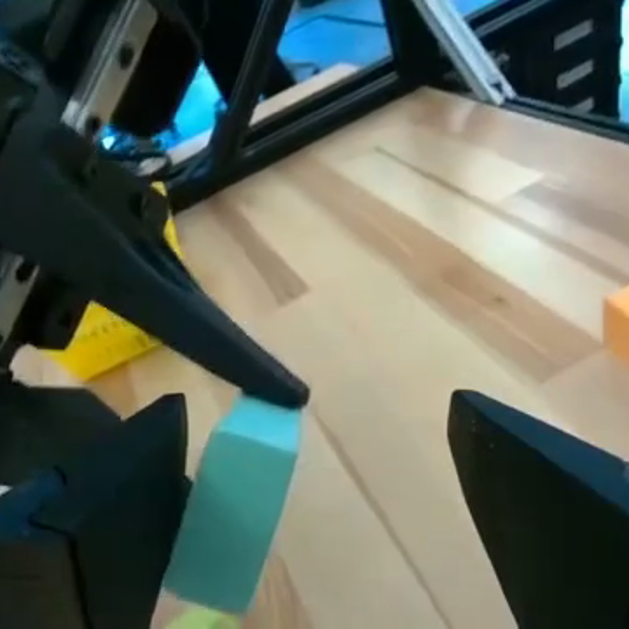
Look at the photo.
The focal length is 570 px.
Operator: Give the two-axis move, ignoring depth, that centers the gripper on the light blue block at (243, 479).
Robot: 1.4 centimetres to the left / 0.1 centimetres down
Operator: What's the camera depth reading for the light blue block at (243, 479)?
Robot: 9.4 centimetres
